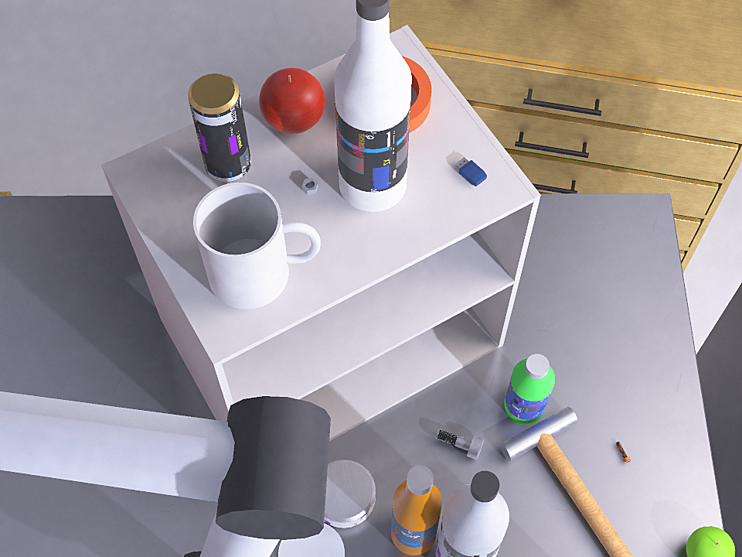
Where along the depth axis is the surface at 382,405, counting from the camera? Give it in centimetres. No need to be exact. Leave out the unit.
151
How far are the plug at 471,172 and the surface at 469,84 from each other? Give it in centimetres. No need to be exact. Leave out the unit.
98
Estimate the distance that separates the bottle at 529,389 and the bolt at 463,442. Give it in centimetres. No need to be exact. Leave out the unit.
13
is the plug at 471,172 more distant from the lens than the bottle at 529,389
no
Need the farther of the surface at 181,511 and the surface at 107,11 from the camera.
surface at 107,11
